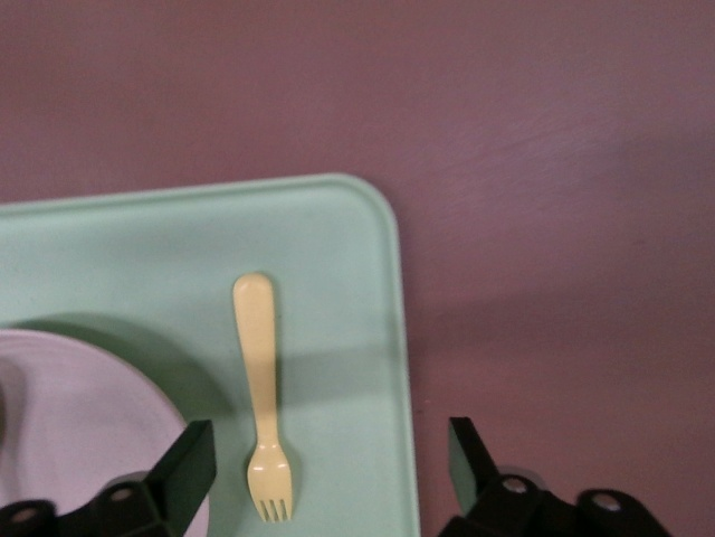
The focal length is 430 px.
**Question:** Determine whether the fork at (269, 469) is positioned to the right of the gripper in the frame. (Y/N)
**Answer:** N

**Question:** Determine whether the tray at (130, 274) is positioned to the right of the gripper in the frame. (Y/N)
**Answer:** N

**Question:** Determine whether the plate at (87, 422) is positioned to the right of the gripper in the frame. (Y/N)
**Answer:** N

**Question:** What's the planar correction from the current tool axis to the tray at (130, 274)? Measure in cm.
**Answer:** 11.8 cm to the left, 4.8 cm up

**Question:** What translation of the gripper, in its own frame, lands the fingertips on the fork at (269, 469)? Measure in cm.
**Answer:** 4.2 cm to the left, 6.9 cm down, 8.6 cm forward

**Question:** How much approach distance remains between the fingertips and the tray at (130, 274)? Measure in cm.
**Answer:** 8.5 cm

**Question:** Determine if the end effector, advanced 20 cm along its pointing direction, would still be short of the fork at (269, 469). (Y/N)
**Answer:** N

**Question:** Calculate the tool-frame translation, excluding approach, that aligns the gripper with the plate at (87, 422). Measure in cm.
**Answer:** 14.8 cm to the left, 3.9 cm down

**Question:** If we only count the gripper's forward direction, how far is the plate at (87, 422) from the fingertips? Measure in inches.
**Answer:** 3.3 in

